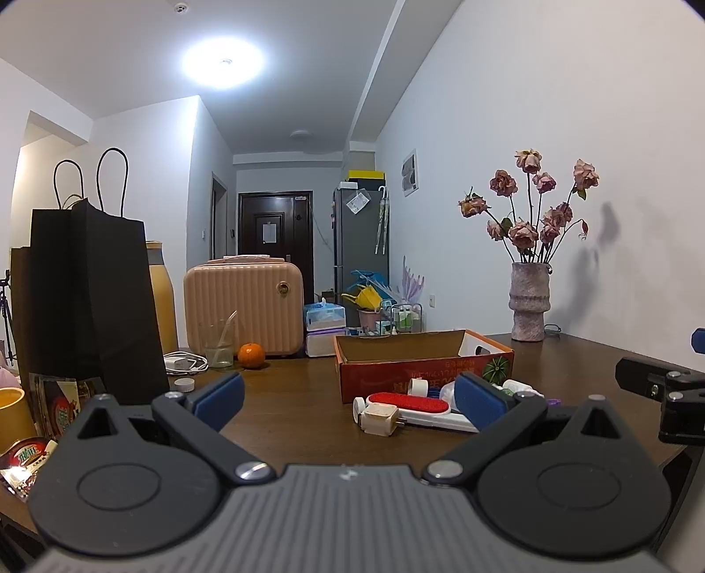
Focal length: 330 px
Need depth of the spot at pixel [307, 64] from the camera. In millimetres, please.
2295mm
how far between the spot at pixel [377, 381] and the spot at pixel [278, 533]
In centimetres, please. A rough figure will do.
50cm
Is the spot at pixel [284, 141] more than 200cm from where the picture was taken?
Yes
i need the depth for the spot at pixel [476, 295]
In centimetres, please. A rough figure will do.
163cm
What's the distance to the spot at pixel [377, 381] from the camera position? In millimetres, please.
528mm
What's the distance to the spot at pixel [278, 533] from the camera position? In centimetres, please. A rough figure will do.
4cm
